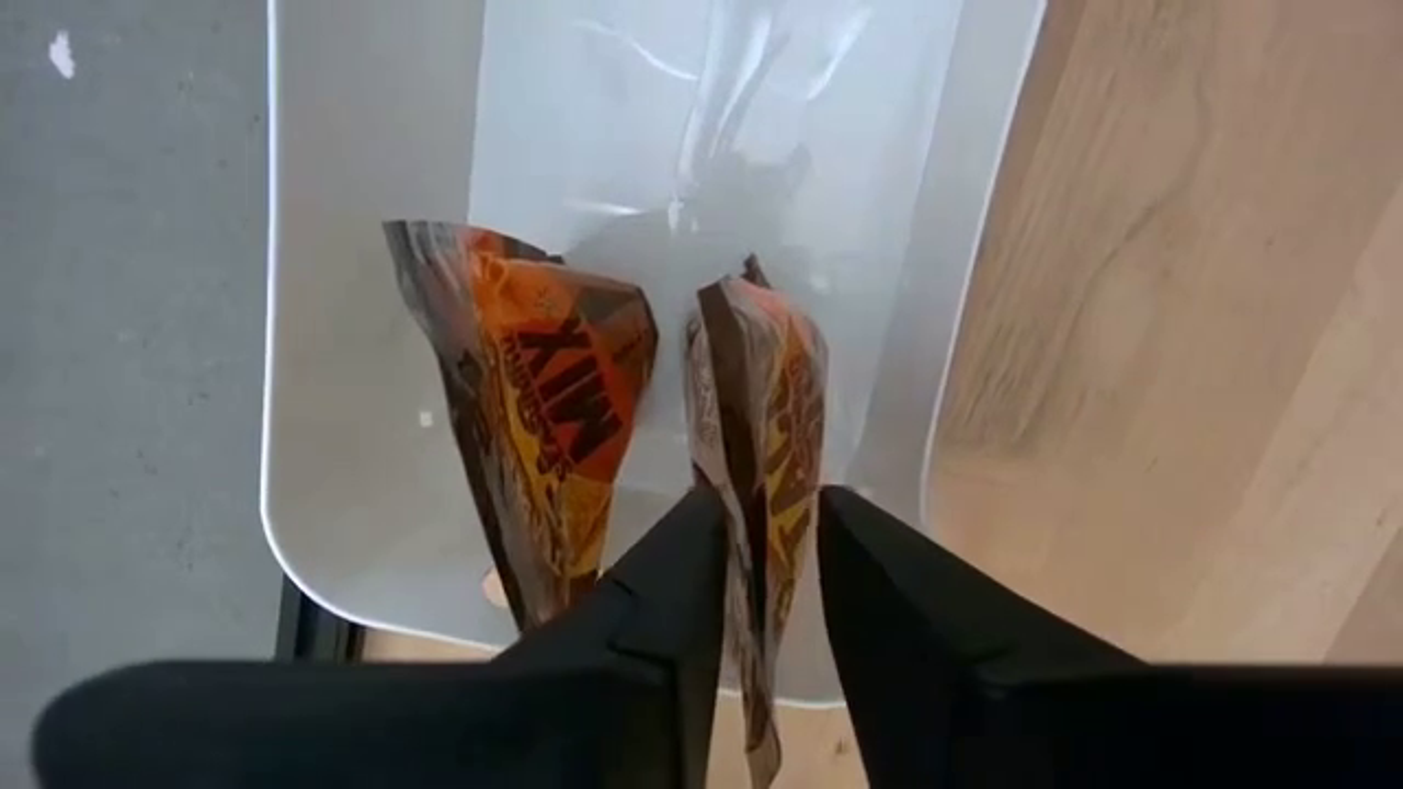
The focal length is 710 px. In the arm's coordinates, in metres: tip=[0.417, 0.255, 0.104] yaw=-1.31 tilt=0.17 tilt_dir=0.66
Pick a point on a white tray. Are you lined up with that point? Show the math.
White tray: pixel (373, 529)
Where the gripper would land: (773, 526)
Gap right in the picture ≈ -0.089 m
Gap up in the picture ≈ -0.019 m
Picture right, in the arm's axes = (cos(yaw), sin(yaw)) = (cos(-1.31), sin(-1.31)) = (0.258, -0.966)
Picture up, in the arm's axes = (-sin(yaw), cos(yaw)) = (0.966, 0.258)
Move = gap right × picture right + gap up × picture up = -0.089 × (0.258, -0.966) + (-0.019) × (0.966, 0.258) = (-0.041, 0.081) m
Goal = tip + move = (0.417, 0.255) + (-0.041, 0.081) = (0.376, 0.336) m
Distance to move = √((-0.041)² + 0.081²) = 0.091 m
Lined up (within 0.02 m)? 0.091 ≥ 0.02, so no
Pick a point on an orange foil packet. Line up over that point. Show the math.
Orange foil packet: pixel (538, 327)
Where the gripper would land: (773, 526)
Gap right in the picture ≈ -0.043 m
Gap up in the picture ≈ 0.028 m
Picture right, in the arm's axes = (cos(yaw), sin(yaw)) = (cos(-1.31), sin(-1.31)) = (0.258, -0.966)
Picture up, in the arm's axes = (-sin(yaw), cos(yaw)) = (0.966, 0.258)
Move = gap right × picture right + gap up × picture up = -0.043 × (0.258, -0.966) + 0.028 × (0.966, 0.258) = (0.016, 0.049) m
Goal = tip + move = (0.417, 0.255) + (0.016, 0.049) = (0.433, 0.304) m
Distance to move = √(0.016² + 0.049²) = 0.052 m
Lined up to begin with (within 0.02 m)? 0.052 ≥ 0.02, so no
